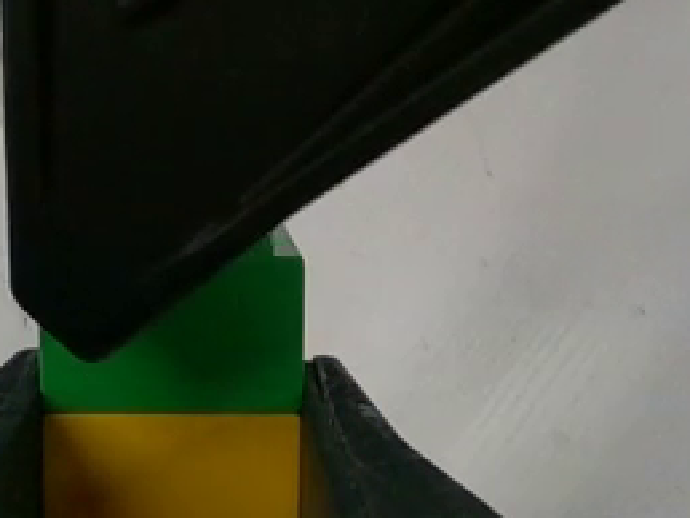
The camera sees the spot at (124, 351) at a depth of 0.120 m.
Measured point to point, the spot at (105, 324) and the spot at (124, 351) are 0.020 m apart.
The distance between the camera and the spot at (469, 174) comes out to 0.372 m.
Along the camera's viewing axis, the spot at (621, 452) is 0.328 m out.
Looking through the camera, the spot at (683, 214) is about 0.370 m away.
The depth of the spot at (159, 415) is 0.121 m.
